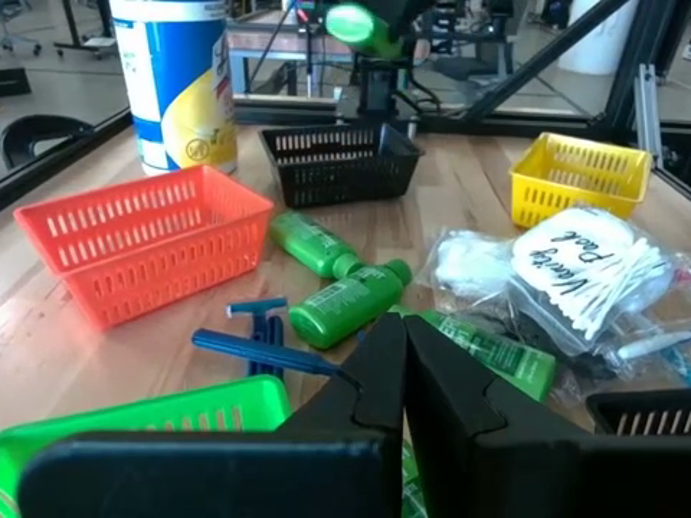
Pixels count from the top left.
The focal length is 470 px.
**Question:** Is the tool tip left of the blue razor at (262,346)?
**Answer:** no

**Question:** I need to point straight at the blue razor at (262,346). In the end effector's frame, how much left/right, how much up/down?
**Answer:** 0.07 m left, then 0.09 m down

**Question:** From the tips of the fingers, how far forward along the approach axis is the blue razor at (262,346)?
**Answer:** about 0.15 m

